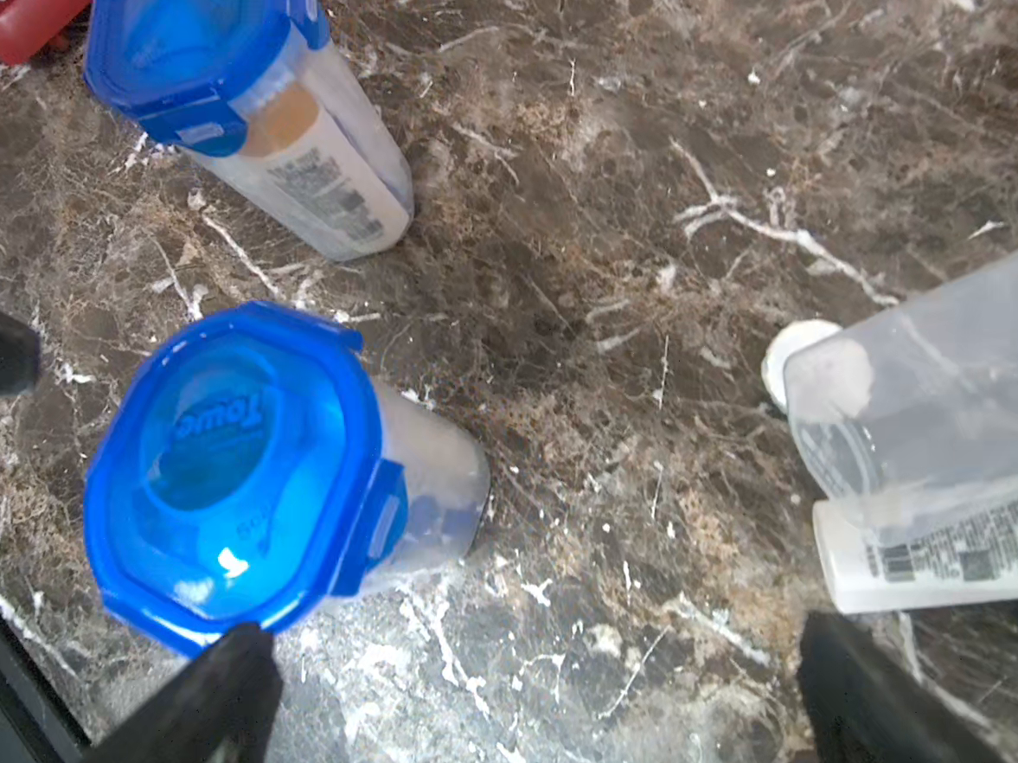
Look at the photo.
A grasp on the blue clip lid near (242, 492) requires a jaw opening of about 8.6 cm.
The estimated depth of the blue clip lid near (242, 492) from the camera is 15.3 cm.
